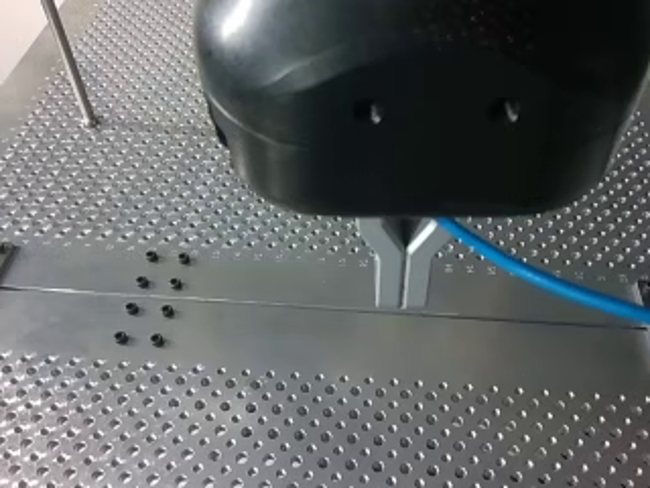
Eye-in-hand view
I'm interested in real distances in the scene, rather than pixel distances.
What is the distance between point (x=35, y=460) and point (x=496, y=275), measured point to point? A rough figure will do. Tell me briefly.
The distance is about 0.40 meters.
What is the distance between point (x=191, y=90) and point (x=153, y=206), measured point to point? A rough figure will do. Tell me briefly.
The distance is about 0.20 meters.
What is the distance between point (x=521, y=283) and point (x=124, y=423), measured point to point? A rough figure will do. Tell me briefly.
The distance is about 0.36 meters.
How far does point (x=153, y=206) lie from the point of view of this shot? A rough figure will do. Tell me briefly.
Estimated at 0.63 meters.
Relative to the camera, is point (x=124, y=423) nearer than point (x=521, y=283)? Write 1 for yes and 0 for no.
1
What is the distance between the camera and point (x=496, y=275)? A rough figure will do. Tell me briefly.
Estimated at 0.56 meters.
Tell me: point (x=35, y=460) or point (x=70, y=131), which is nearer the camera? Tell me briefly.
Point (x=35, y=460) is nearer.
What depth does the camera see point (x=191, y=90) at? A rough figure will do. Tell me briefly.
Point (x=191, y=90) sits about 0.76 meters away.
